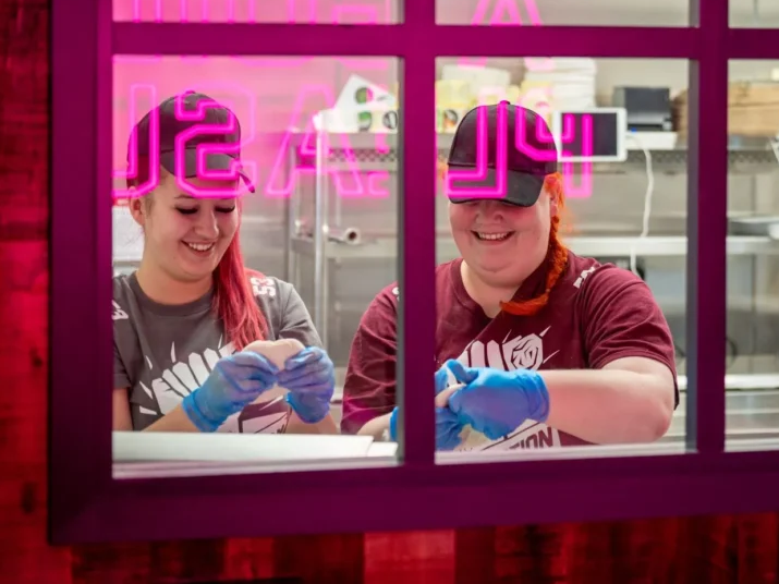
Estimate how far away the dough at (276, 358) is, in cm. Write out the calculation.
Edge pixels: (264, 340), (264, 401)
Physical size ≈ 14.4 cm
Size in the image = 401 - 340 = 61 px
Focal length ≈ 1070 px
Depth = focal length · physical size / size in the image = 1070 · 14.4 / 61 = 252.6 cm
